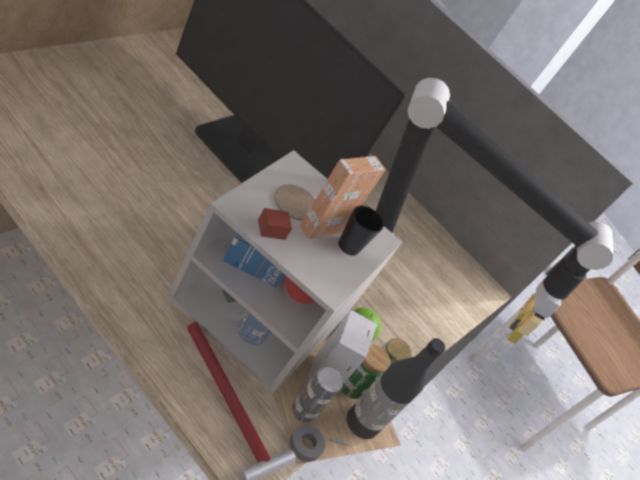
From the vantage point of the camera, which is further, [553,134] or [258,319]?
[553,134]

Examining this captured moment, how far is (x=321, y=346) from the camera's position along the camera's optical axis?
1.574 meters

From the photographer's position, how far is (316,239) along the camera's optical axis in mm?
1346

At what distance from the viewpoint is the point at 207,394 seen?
137.9 centimetres

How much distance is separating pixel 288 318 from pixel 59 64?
0.937 meters

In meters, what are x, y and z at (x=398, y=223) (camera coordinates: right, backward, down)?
(0.214, -1.969, -0.045)

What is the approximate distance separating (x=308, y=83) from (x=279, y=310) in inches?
22.45

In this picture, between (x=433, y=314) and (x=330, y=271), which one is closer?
(x=330, y=271)

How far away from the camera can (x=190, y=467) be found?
6.741 ft

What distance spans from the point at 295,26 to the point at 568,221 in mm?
734

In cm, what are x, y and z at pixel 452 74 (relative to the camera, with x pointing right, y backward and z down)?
(34.4, -187.3, -43.0)

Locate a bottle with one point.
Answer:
[392,392]

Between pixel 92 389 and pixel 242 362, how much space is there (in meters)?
0.829

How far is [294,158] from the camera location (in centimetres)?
147.5

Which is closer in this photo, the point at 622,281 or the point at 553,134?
the point at 553,134

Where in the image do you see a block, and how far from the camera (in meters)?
(274, 224), 1.273 meters

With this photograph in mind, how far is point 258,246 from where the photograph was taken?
127.5 centimetres

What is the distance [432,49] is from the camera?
1.887m

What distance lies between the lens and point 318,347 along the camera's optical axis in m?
1.569
